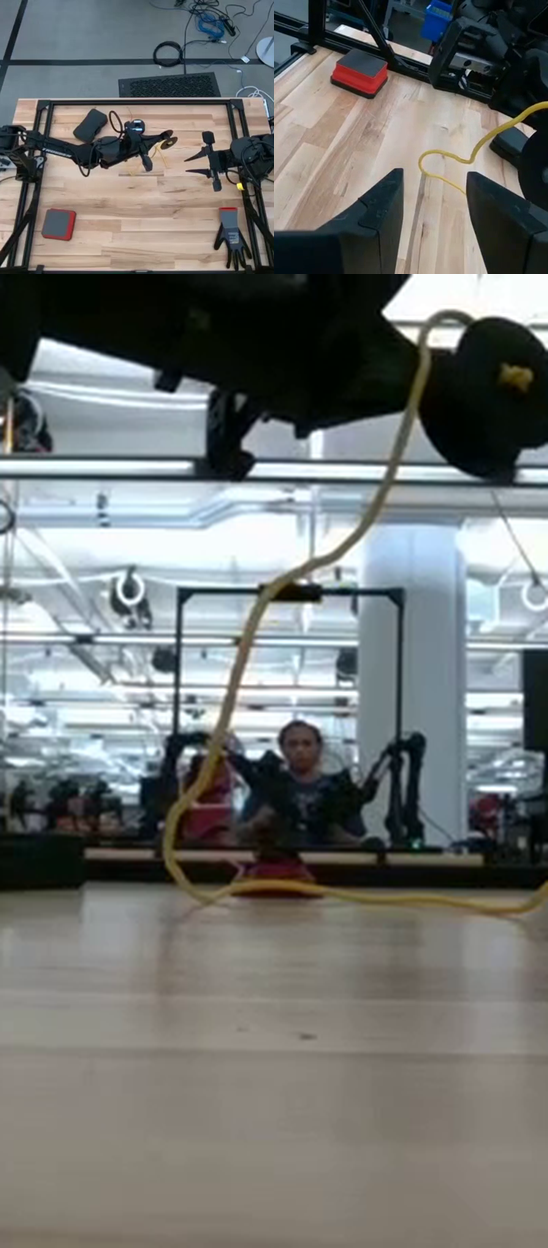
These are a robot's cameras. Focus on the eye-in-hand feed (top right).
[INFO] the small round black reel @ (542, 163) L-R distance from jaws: 0.08 m right
